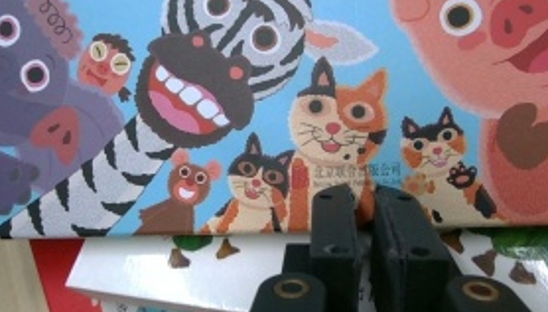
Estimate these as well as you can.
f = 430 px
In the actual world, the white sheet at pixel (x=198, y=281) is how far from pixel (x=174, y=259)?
1.0 cm
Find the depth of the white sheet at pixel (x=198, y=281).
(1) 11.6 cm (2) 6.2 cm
1
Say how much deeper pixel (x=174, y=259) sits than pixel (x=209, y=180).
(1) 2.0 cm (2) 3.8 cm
1
